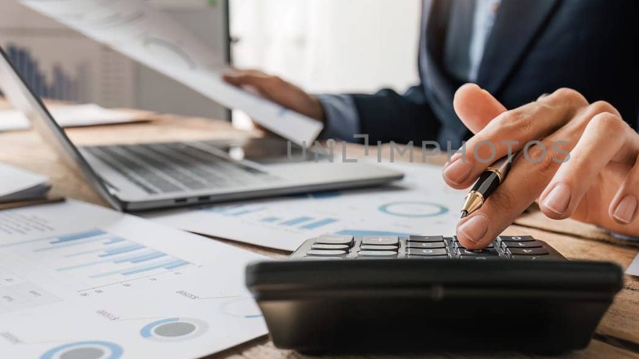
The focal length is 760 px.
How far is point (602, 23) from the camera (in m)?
0.84
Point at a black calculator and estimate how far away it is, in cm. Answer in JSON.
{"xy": [431, 296], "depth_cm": 27.8}
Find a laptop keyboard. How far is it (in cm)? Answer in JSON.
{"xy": [176, 167], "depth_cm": 60.4}
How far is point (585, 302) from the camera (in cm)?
28.1
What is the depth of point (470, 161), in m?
0.39
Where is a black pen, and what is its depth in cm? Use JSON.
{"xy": [485, 185], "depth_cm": 37.5}
